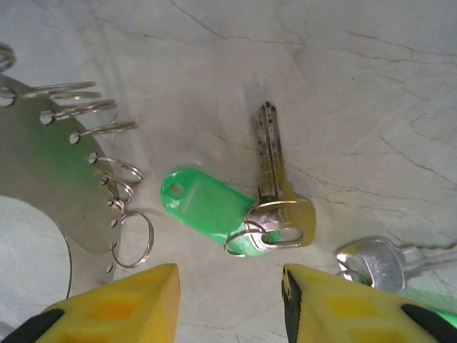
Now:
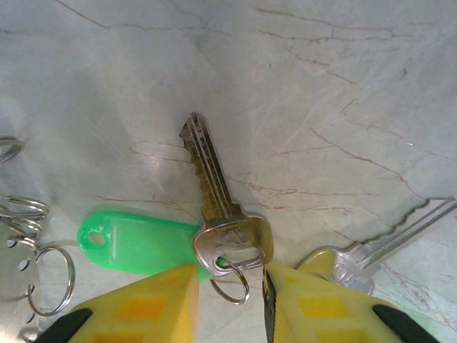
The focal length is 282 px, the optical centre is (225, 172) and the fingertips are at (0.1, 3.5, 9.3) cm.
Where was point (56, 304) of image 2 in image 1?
[133, 261]
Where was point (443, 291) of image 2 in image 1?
out of view
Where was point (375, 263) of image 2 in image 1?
[422, 268]
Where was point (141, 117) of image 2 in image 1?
[235, 111]
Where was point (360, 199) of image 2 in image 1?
[416, 204]
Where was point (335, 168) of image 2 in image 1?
[397, 173]
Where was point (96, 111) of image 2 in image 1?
[199, 103]
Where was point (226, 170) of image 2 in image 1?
[297, 163]
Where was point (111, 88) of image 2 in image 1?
[215, 85]
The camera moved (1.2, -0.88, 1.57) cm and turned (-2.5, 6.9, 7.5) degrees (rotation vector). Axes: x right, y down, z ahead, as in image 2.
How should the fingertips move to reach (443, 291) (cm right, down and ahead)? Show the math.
In image 1: out of view, so can't triangulate
Estimated depth ≈ 9.3 cm
Right of the camera = (x − centre x) × depth / focal length = (443 − 225) × 9.3 / 282 = 7.2 cm
Down from the camera = (y − centre y) × depth / focal length = (291 − 172) × 9.3 / 282 = 3.9 cm
Offset = (right, down, depth) − fingertips = (7.2, 3.9, 9.3) − (0.1, 3.5, 9.3) = (7.1, 0.4, 0.0) cm
Between the fingers? no
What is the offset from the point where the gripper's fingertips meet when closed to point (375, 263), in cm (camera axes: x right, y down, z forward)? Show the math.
In image 1: (422, 268)
Lens distortion: small
Without the rotation = (422, 268) rotated by (2.5, -6.9, -7.5) degrees = (382, 226)
Disparity in y = 226 − 263 = -37 px
Pixels from centre = 226 − 172 = 54 px
Depth = (focal length × move down − pixels from centre × move ahead) / disparity = (282 × (-0.88) − 54 × 1.57) / (-37) = (-248.16 − 84.78) / (-37) = -332.94 / (-37) = 9.0 cm
Right of the camera = (x − centre x) × depth / focal length = (375 − 225) × 9.0 / 282 = 4.8 cm
Down from the camera = (y − centre y) × depth / focal length = (263 − 172) × 9.0 / 282 = 2.9 cm
Offset = (right, down, depth) − fingertips = (4.8, 2.9, 9.0) − (0.1, 3.5, 9.3) = (4.7, -0.6, -0.3) cm
Between the fingers? maybe
